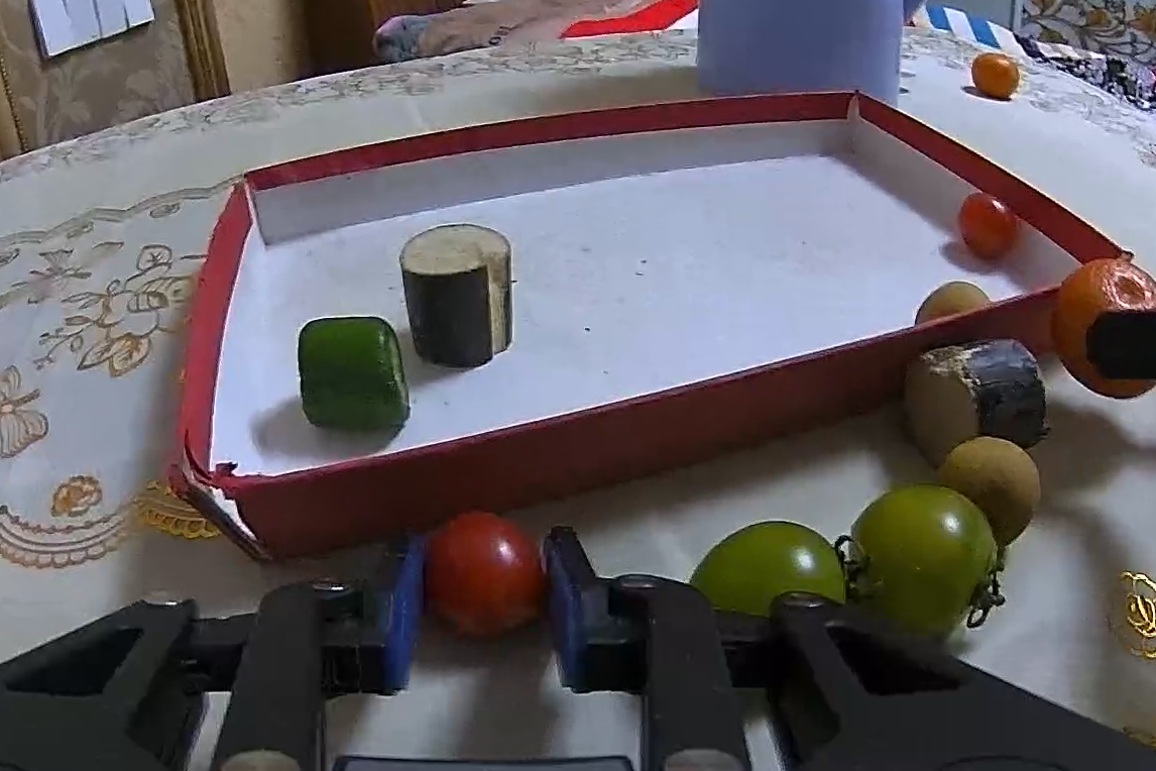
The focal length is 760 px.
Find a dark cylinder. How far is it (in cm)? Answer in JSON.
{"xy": [458, 297], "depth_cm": 22.5}
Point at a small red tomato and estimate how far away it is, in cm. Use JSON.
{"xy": [486, 574], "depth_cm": 13.7}
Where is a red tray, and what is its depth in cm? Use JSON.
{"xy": [491, 473], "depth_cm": 17.3}
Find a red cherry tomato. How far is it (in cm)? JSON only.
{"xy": [988, 226], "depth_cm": 26.3}
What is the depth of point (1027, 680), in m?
0.125
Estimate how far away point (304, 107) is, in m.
0.527
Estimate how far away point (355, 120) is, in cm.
48.0
